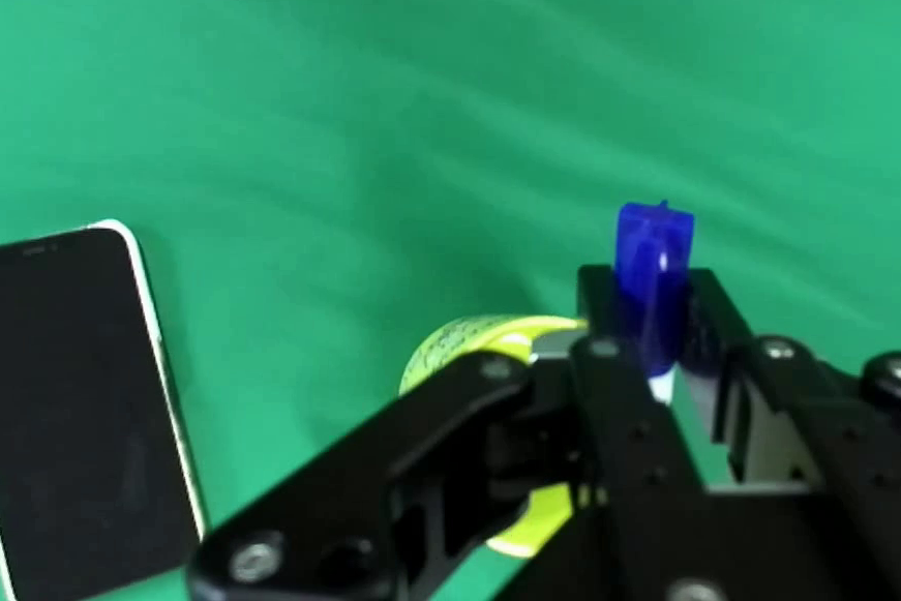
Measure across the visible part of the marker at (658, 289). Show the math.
True span ≈ 1.5 cm
Opposite edges: (617, 287), (687, 292)
Span in pixels = √((687 - 617)² + (292 - 287)²) = 70 px
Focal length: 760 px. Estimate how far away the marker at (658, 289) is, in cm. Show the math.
Distance from the camera = focal length · true span / span in pixels = 760 · 1.5 / 70 = 16.3 cm
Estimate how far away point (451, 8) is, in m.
0.377
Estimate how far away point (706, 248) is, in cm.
40.5
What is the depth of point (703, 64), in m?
0.415
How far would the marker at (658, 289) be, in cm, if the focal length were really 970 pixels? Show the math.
Distance from the camera = focal length · true span / span in pixels = 970 · 1.5 / 70 = 20.8 cm
